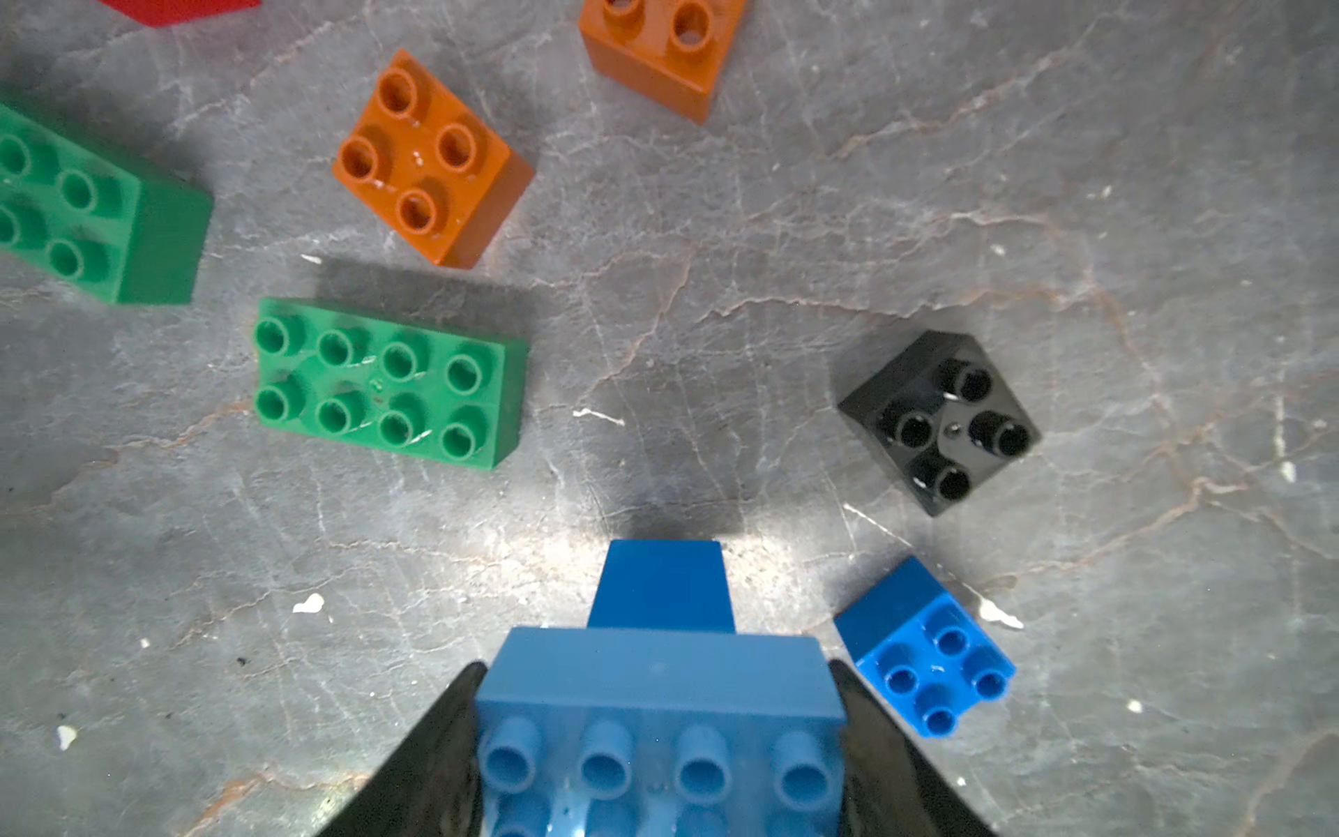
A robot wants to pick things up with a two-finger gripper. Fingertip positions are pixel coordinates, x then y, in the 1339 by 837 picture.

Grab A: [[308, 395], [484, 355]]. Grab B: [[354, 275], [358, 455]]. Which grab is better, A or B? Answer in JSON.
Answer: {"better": "B", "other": "too_narrow"}

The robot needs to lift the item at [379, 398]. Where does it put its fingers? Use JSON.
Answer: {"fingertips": [[385, 471], [403, 271]]}

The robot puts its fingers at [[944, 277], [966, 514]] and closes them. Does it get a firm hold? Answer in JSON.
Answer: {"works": true}

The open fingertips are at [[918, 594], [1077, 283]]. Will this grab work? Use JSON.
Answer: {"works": false, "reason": "blocked"}

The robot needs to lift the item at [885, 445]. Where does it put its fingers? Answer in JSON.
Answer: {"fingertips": [[839, 485], [1011, 347]]}

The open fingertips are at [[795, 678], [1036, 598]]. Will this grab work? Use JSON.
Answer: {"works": true}

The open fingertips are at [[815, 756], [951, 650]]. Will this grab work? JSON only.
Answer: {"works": false, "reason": "finger_hits_object"}

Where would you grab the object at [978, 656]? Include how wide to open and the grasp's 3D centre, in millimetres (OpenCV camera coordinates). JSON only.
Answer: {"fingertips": [[841, 687], [987, 575]], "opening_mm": 53, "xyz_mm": [77, 61, 141]}

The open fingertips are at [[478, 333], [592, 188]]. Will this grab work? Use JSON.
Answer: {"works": false, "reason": "misses"}

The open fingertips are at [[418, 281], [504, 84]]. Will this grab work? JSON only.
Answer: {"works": true}

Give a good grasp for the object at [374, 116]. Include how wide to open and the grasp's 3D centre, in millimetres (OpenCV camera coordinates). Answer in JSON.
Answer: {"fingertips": [[358, 98], [531, 251]], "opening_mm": 55, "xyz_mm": [-54, -58, 121]}

